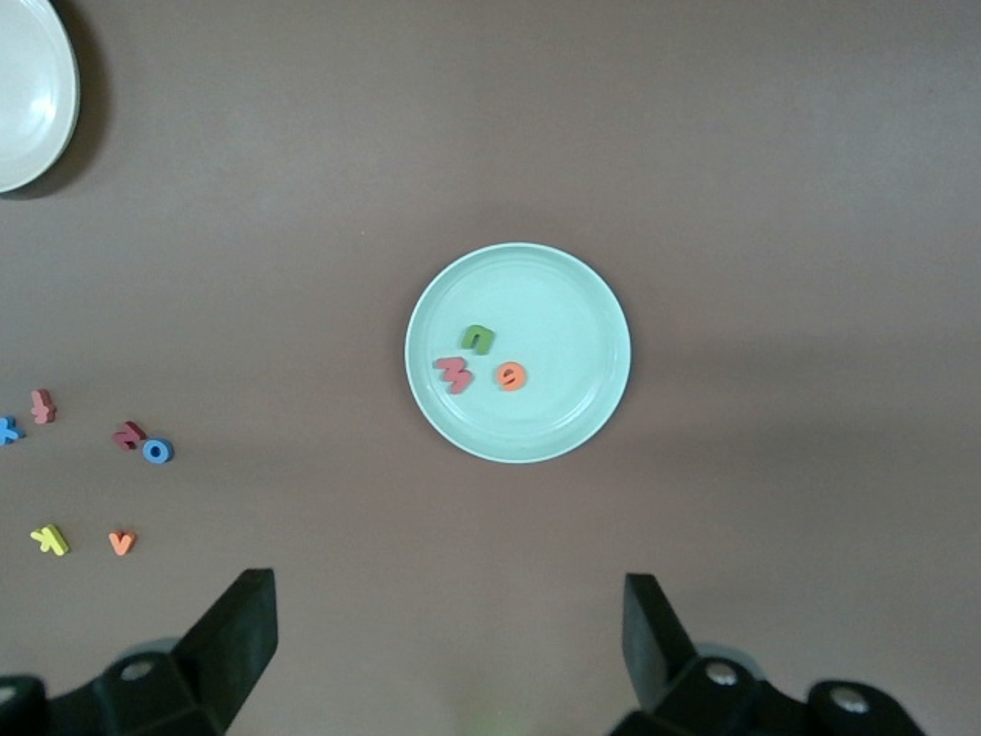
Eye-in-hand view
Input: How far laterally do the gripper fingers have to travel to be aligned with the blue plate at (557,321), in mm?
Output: right by 71 mm
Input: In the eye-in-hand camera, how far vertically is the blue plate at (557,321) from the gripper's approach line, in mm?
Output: up by 61 mm
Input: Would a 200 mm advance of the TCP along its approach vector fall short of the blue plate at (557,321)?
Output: yep
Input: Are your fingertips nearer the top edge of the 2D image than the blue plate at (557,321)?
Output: nope
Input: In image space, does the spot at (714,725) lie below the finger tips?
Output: yep
